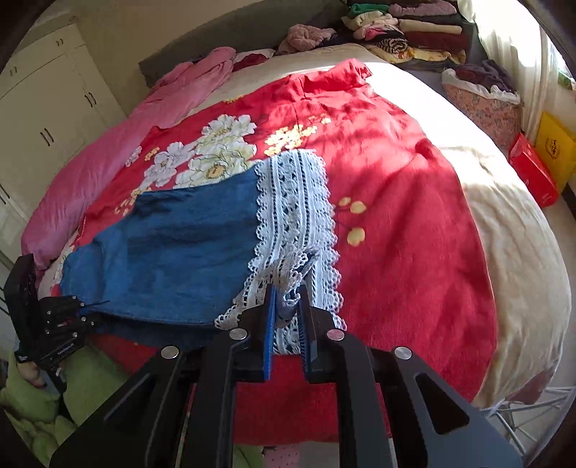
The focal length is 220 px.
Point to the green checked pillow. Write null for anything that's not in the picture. null
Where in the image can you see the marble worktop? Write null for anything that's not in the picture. null
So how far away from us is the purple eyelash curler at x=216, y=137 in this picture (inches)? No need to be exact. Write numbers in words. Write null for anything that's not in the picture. null
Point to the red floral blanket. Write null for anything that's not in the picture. x=396, y=187
